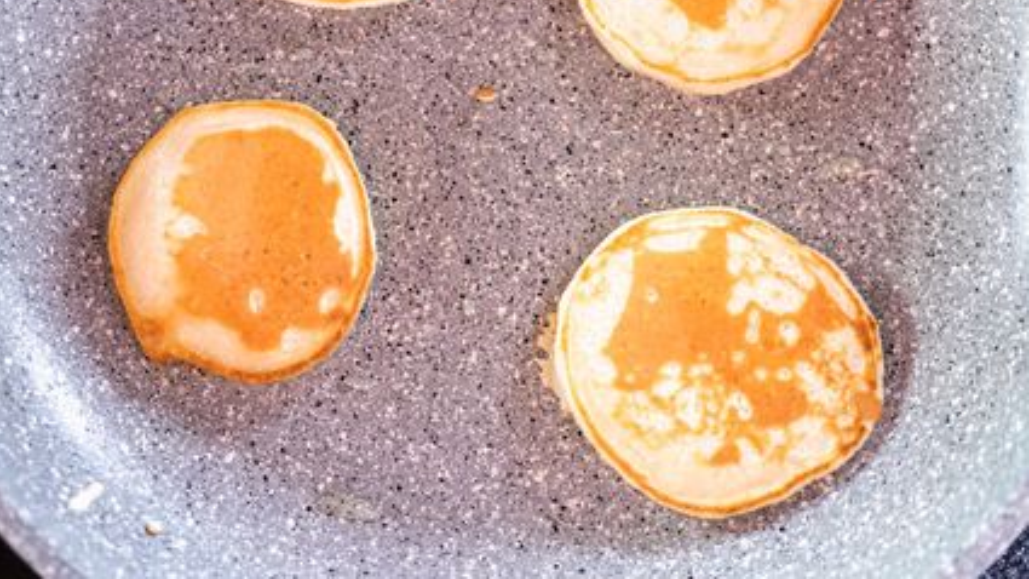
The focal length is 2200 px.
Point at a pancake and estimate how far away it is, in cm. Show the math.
Location: (717, 359)
Opposite edges: (562, 296), (872, 425)
Size in the image = sqrt((872 - 562)^2 + (425 - 296)^2) = 336 px
Real size: about 7.5 cm
Distance from the camera = focal length * real size / size in the image = 2200 * 7.5 / 336 = 49.1 cm
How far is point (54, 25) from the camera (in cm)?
48.9
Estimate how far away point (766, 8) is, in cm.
49.1
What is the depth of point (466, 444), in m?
0.50
